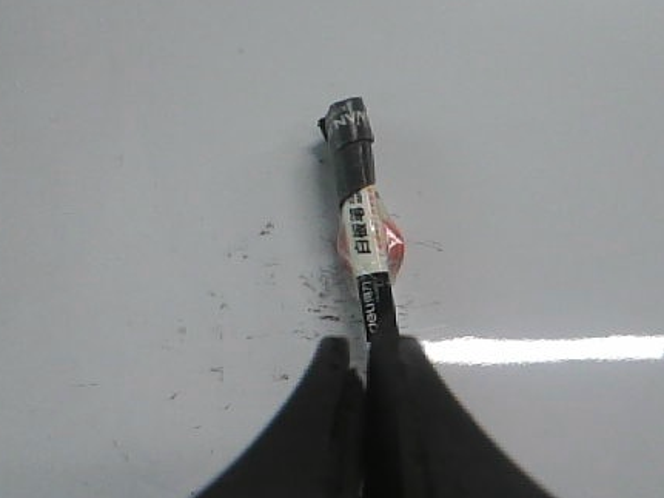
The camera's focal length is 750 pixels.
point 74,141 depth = 363 millimeters
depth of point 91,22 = 375 millimeters
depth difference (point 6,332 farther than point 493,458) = 260 millimeters
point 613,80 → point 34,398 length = 303 millimeters
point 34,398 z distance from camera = 339 millimeters
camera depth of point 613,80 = 359 millimeters
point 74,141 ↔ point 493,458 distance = 319 millimeters
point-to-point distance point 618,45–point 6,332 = 315 millimeters
